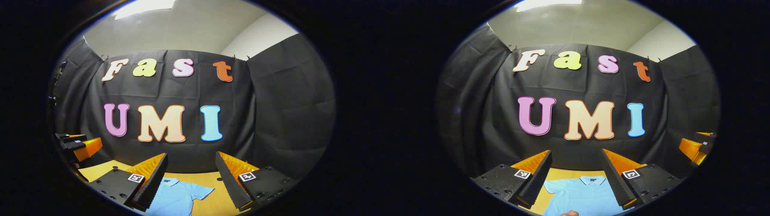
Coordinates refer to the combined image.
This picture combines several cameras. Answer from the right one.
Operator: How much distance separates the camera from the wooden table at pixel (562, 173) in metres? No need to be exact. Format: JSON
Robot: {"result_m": 0.53}
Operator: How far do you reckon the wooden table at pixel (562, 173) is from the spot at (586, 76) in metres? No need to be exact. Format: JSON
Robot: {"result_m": 0.84}
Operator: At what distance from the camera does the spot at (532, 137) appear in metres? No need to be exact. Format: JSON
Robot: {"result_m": 0.59}
